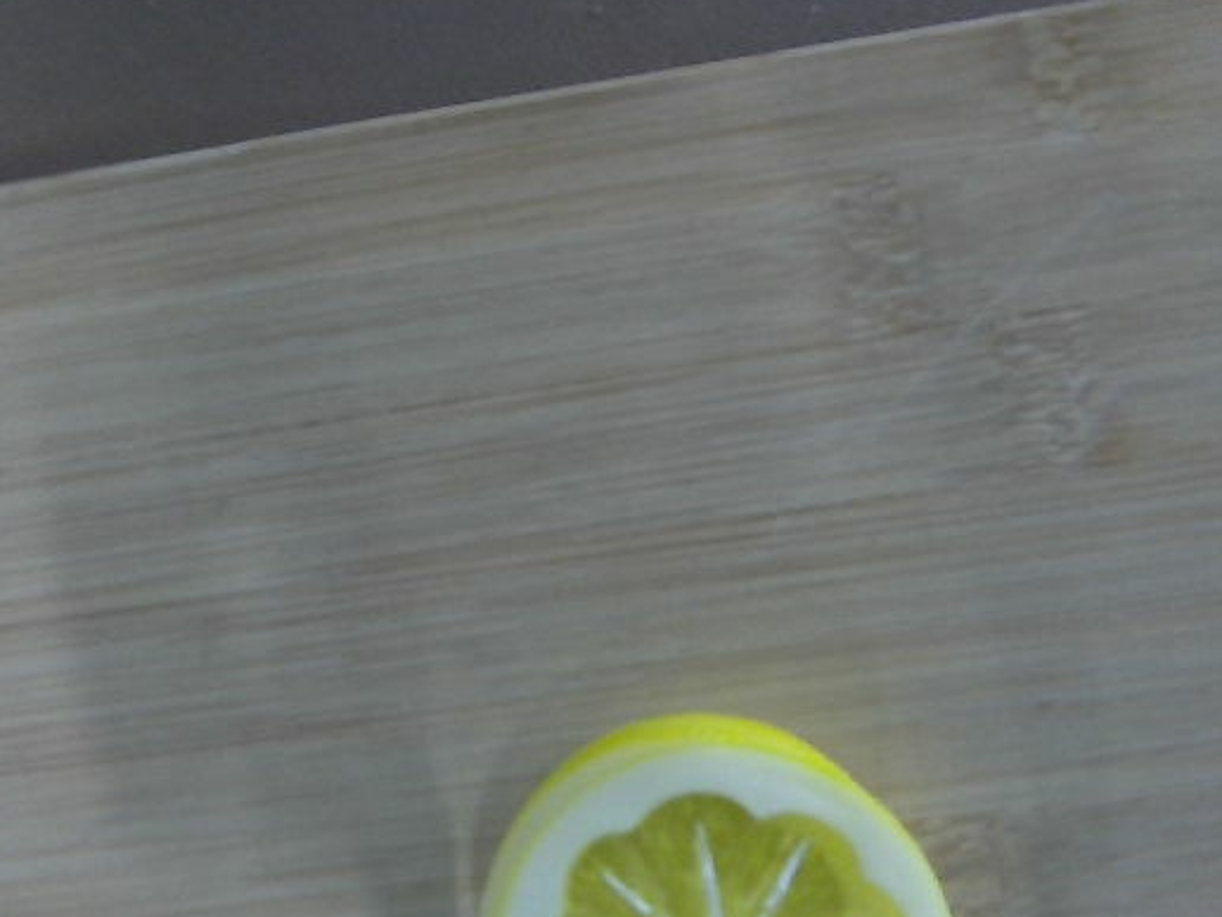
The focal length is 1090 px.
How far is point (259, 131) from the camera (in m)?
0.190
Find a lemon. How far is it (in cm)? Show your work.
Position in the image: (697, 842)
Edge pixels: (503, 843), (915, 843)
Span in the image = 915 - 503 = 412 px
Actual span ≈ 5.8 cm
Distance = focal length * actual span / span in the image = 1090 * 5.8 / 412 = 15.3 cm
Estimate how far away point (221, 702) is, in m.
0.173
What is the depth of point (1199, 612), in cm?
16.5
